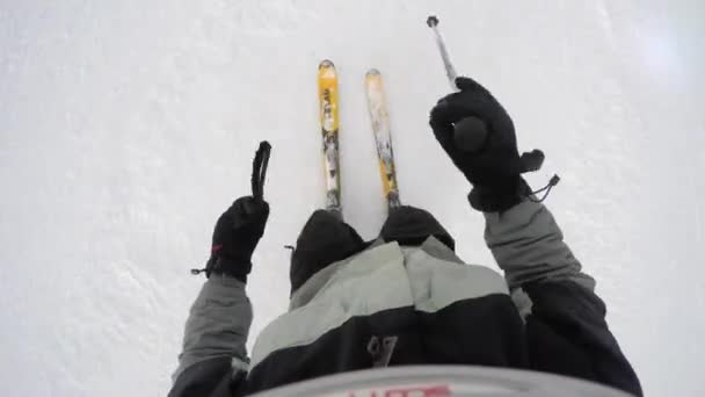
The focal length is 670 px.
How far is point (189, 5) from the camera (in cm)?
202.9
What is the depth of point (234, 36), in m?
1.967
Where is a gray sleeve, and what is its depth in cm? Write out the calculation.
Position in the image: (217, 325)
Edges: (175, 381), (235, 280)
Size in the image = √((235 − 175)² + (381 − 280)²) = 117 px
Physical size ≈ 23.1 cm
Distance = focal length × physical size / size in the image = 670 × 23.1 / 117 = 132.3 cm
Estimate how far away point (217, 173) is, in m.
1.820
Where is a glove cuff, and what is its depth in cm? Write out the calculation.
Position in the image: (499, 195)
Edges: (470, 202), (530, 188)
Size in the image = √((530 − 470)² + (202 − 188)²) = 62 px
Physical size ≈ 11.1 cm
Distance = focal length × physical size / size in the image = 670 × 11.1 / 62 = 120.0 cm
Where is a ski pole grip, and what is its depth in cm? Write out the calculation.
Position in the image: (260, 170)
Edges: (255, 200), (264, 141)
Size in the image = √((264 − 255)² + (200 − 141)²) = 60 px
Physical size ≈ 12.4 cm
Distance = focal length × physical size / size in the image = 670 × 12.4 / 60 = 138.5 cm
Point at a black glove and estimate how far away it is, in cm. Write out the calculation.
Position in the image: (492, 153)
Edges: (456, 79), (514, 204)
Size in the image = √((514 − 456)² + (204 − 79)²) = 138 px
Physical size ≈ 24.9 cm
Distance = focal length × physical size / size in the image = 670 × 24.9 / 138 = 120.9 cm
